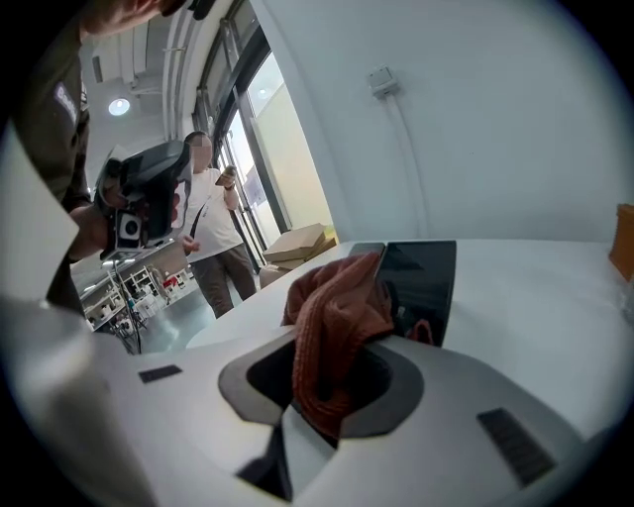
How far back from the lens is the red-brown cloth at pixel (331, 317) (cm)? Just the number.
6.3
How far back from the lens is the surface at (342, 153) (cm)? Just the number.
49.3
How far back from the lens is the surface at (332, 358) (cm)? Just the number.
6.2
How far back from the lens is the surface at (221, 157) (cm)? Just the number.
183.3
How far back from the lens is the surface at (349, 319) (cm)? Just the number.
6.1
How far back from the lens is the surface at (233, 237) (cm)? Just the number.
93.8
